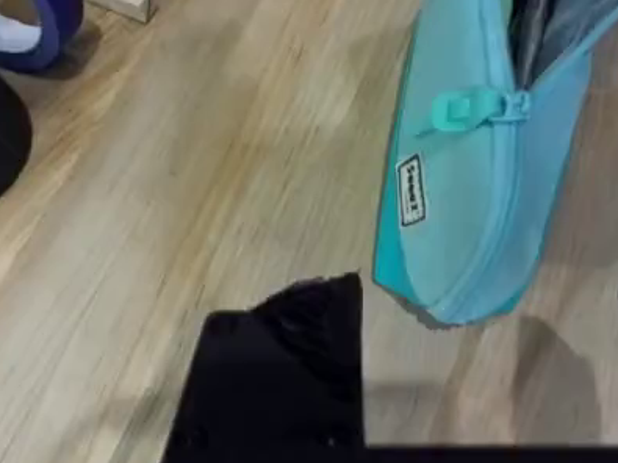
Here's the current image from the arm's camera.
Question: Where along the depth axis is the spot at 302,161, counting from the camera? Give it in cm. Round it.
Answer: 32 cm

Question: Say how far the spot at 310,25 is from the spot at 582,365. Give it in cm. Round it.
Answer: 25 cm

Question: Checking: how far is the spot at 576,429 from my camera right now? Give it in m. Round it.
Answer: 0.27 m

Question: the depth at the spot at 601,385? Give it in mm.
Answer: 280 mm

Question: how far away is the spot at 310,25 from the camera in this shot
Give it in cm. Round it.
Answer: 35 cm

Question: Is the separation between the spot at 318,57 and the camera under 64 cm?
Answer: Yes

